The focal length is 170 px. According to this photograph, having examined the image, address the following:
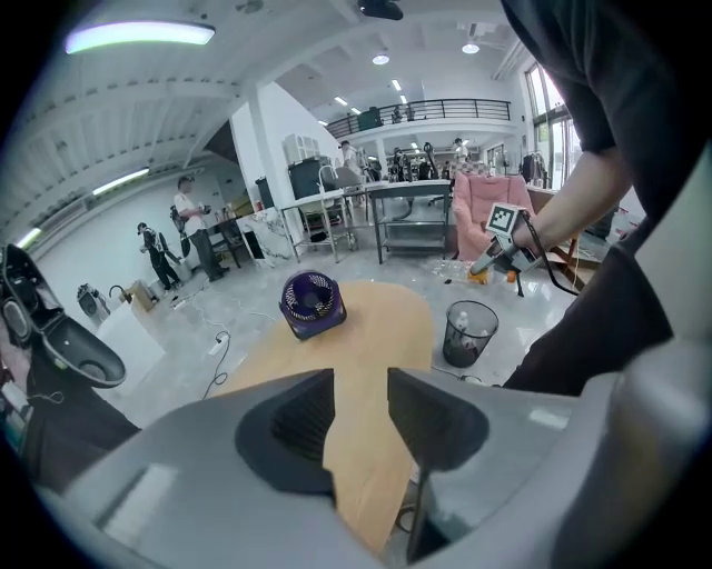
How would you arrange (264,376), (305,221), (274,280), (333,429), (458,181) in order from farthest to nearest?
(305,221) → (274,280) → (458,181) → (264,376) → (333,429)

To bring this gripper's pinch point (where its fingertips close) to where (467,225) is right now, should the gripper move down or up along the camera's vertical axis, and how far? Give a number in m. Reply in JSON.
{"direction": "up", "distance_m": 0.510}

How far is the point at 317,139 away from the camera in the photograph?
3443 mm

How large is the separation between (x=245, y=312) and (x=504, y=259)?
186.9 centimetres

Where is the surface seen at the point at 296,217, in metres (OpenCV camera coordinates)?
(-0.942, -1.081, 2.343)

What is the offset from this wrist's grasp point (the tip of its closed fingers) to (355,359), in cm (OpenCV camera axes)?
(-1.6, 12.1, 28.4)

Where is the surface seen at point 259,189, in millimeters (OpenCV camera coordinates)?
(-1654, -1661, 2332)

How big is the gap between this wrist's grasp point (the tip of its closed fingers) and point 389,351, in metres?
0.311

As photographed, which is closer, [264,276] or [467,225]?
[467,225]

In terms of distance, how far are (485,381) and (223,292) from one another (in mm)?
2818

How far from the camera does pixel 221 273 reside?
2.523 meters

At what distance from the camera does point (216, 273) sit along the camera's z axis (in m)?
2.430

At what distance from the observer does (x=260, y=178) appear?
222.1cm

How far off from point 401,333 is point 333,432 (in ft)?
0.932

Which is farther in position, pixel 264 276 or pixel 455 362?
pixel 264 276

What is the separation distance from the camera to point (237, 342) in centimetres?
112.3

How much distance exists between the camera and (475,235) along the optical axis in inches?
39.77

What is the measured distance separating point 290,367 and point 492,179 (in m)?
1.921

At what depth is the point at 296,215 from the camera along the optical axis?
2.338 meters

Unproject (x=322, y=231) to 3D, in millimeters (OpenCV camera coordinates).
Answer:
(-537, -832, 2351)

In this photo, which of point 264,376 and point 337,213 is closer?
point 264,376

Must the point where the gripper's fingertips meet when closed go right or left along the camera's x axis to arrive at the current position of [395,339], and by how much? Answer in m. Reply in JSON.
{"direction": "right", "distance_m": 0.087}

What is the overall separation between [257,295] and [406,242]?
1746mm

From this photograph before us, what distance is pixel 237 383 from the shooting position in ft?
1.185

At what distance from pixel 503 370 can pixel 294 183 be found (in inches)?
117.68

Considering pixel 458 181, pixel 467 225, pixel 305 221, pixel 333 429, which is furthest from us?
pixel 305 221

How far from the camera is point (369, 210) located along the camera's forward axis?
2454mm
